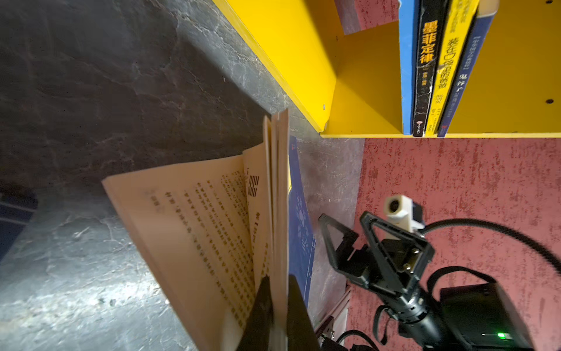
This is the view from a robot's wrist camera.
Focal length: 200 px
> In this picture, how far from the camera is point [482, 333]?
8.3 inches
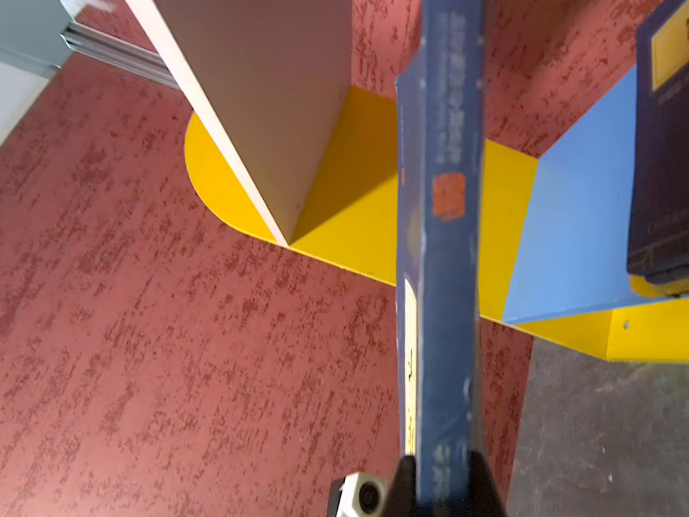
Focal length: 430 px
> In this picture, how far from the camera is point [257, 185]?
12.5 inches
